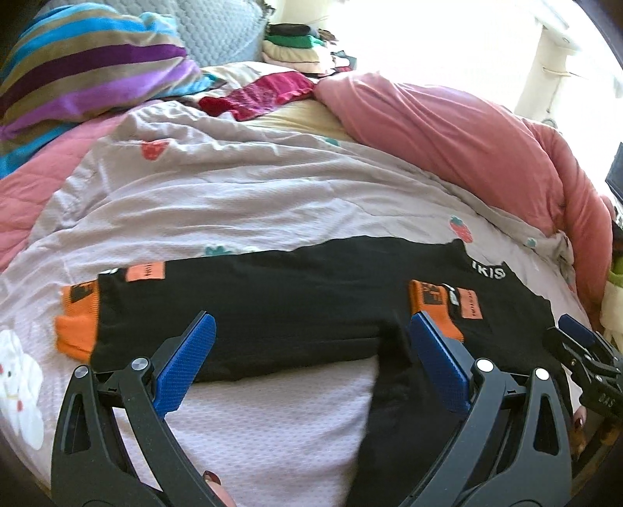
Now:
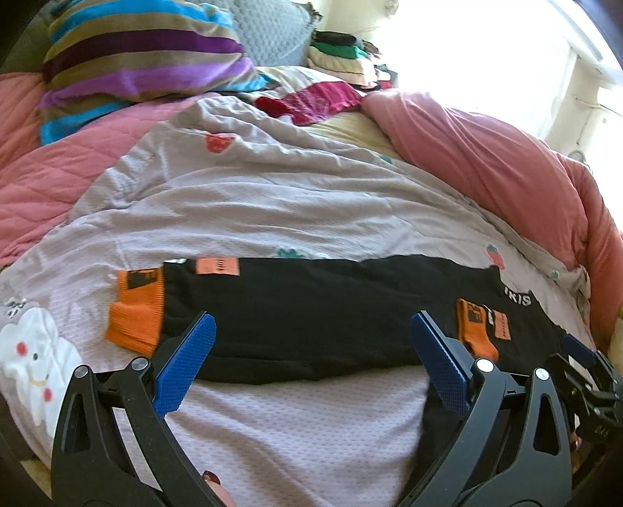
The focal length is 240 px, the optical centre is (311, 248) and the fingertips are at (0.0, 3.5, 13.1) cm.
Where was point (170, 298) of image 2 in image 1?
[104, 307]
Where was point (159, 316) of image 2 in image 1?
[95, 325]
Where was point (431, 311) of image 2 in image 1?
[373, 297]
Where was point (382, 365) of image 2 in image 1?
[307, 363]
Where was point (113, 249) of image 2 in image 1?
[61, 267]
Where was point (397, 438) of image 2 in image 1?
[333, 443]
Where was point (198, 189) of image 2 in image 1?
[131, 199]
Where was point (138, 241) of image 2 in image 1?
[82, 257]
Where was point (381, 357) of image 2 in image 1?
[305, 353]
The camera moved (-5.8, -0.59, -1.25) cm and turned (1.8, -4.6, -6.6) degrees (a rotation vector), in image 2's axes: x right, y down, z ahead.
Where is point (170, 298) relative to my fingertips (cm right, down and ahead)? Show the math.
In image 1: (104, 307)
Lens distortion: too large to triangulate
Depth by eye ≈ 17.5 cm
Right of the camera ≈ -11.9 cm
Down from the camera ≈ 4.2 cm
Offset = (right, down, depth) − fingertips = (-11.9, 4.2, 17.5) − (0.0, 3.5, 13.1) = (-11.9, 0.7, 4.4) cm
Is that point where the fingertips would close? no
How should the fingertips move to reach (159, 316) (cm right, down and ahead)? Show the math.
In image 1: (95, 325)
Lens distortion: too large to triangulate
Depth by eye ≈ 15.9 cm
Right of the camera ≈ -12.3 cm
Down from the camera ≈ 5.5 cm
Offset = (right, down, depth) − fingertips = (-12.3, 5.5, 15.9) − (0.0, 3.5, 13.1) = (-12.3, 2.0, 2.8) cm
Is that point where the fingertips would close? no
